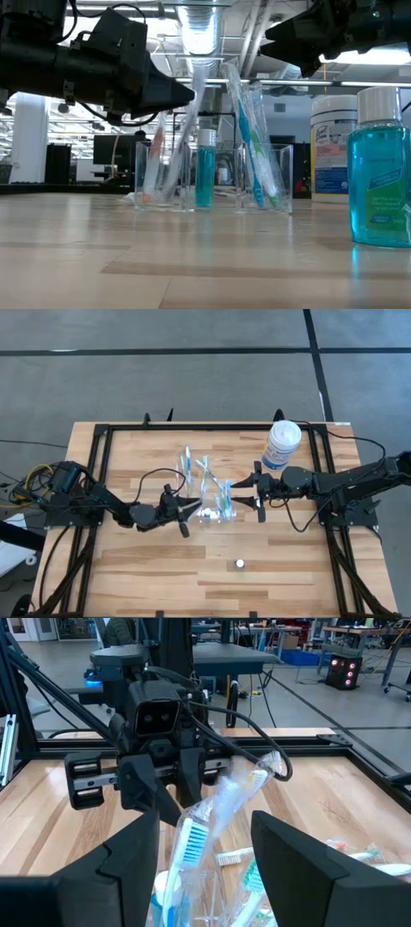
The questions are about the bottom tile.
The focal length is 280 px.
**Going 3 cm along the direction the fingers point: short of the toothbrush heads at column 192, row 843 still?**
Yes.

